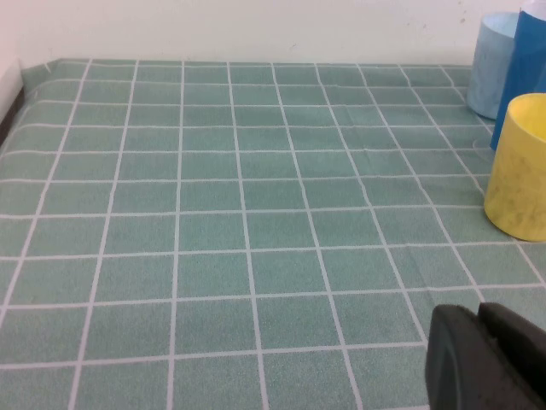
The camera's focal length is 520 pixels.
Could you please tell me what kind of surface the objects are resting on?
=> A green surface with gridlines
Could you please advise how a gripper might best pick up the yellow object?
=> Grip its sides gently, keeping it upright
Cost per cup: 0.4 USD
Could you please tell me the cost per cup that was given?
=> 0.4 USD
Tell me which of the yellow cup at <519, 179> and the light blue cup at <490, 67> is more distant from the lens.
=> The light blue cup
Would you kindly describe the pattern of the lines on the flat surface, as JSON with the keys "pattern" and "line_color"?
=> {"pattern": "grid", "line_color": "white"}
